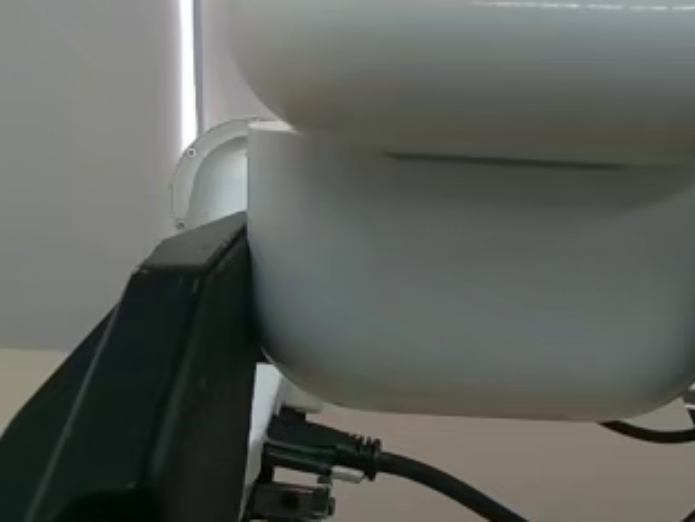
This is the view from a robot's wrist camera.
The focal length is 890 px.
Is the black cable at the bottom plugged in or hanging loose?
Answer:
Plugged in
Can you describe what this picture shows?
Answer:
A close-up of a smooth, rounded white object beside a dark gripper finger, with black cables and a plug below and a pale wall and surface behind.
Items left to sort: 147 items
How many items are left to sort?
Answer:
There are 147 items left to sort.
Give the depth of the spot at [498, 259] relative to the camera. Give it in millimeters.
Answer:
86
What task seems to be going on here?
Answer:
The gripper seems to be handling or reaching around a smooth white rounded object.
